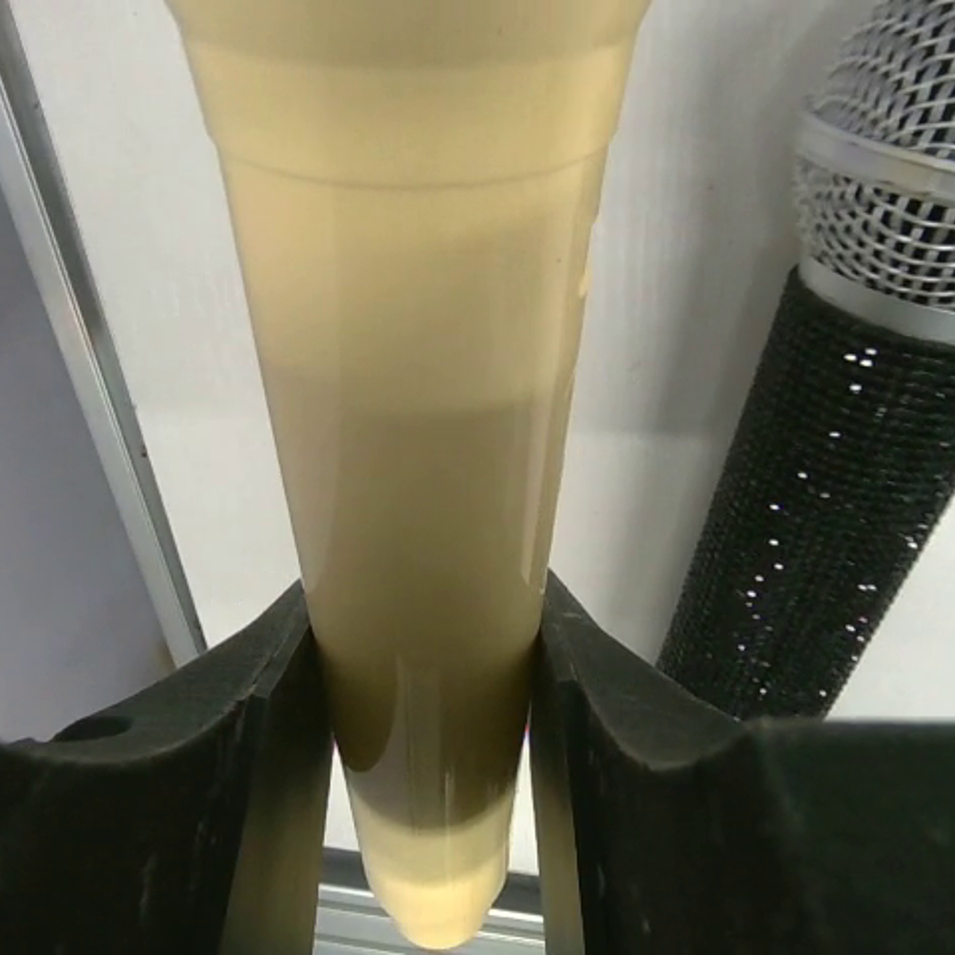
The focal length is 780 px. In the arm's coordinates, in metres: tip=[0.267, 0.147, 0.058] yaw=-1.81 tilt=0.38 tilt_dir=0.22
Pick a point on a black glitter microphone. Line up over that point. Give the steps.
Black glitter microphone: at (950, 148)
Where the gripper would land: (437, 585)
Error right in the picture ≈ 0.067 m
Error up in the picture ≈ 0.079 m
Picture right, in the arm's axes = (cos(yaw), sin(yaw)) = (cos(-1.81), sin(-1.81)) = (-0.237, -0.972)
Picture up, in the arm's axes = (-sin(yaw), cos(yaw)) = (0.972, -0.237)
Move = error right × picture right + error up × picture up = 0.067 × (-0.237, -0.972) + 0.079 × (0.972, -0.237) = (0.061, -0.084) m
Goal = tip + move = (0.267, 0.147) + (0.061, -0.084) = (0.328, 0.063) m
Distance to move = √(0.061² + (-0.084)²) = 0.104 m
Lined up before moving (within 0.02 m)? 0.104 ≥ 0.02, so no
